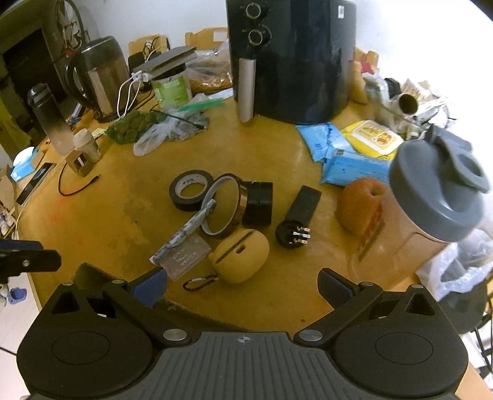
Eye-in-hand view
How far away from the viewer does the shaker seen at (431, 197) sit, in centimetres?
11.1 cm.
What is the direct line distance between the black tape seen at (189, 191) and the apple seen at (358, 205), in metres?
0.254 m.
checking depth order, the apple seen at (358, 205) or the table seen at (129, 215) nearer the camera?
The apple.
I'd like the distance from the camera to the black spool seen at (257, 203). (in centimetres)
27.3 cm.
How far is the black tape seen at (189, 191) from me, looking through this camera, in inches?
14.5 in.
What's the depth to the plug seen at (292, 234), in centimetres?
28.3 cm.
